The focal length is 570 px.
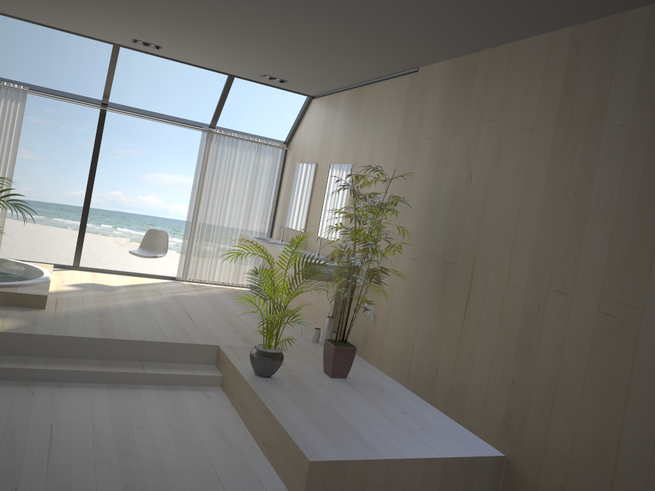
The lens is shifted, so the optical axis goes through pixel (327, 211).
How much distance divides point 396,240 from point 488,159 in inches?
50.1

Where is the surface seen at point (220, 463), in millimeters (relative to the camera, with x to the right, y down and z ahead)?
(-631, 1487, 3336)

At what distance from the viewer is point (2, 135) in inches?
259

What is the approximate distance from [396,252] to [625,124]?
2.34 m

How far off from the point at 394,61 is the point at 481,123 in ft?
4.09

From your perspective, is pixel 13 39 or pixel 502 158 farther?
pixel 13 39

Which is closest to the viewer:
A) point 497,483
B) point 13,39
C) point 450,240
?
point 497,483

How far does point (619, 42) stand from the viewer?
328cm

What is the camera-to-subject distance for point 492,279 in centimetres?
391

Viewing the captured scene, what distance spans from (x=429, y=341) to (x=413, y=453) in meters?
1.22

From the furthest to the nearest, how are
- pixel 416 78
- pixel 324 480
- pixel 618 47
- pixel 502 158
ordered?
1. pixel 416 78
2. pixel 502 158
3. pixel 618 47
4. pixel 324 480

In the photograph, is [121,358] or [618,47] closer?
[618,47]

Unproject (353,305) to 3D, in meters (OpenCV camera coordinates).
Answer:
(0.26, 0.94, 5.64)

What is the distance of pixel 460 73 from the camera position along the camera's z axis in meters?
4.63

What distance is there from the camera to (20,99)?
6.65m

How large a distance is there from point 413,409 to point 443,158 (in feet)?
6.50

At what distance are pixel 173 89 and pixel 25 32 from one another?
412 cm

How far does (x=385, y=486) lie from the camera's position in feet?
10.5

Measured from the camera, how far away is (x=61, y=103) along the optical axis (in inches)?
633

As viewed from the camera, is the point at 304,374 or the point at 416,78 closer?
the point at 304,374

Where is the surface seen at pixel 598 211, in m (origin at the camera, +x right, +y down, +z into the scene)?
(1.54, 0.00, 3.22)

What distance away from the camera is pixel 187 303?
6337 millimetres

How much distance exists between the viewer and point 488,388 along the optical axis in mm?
3782
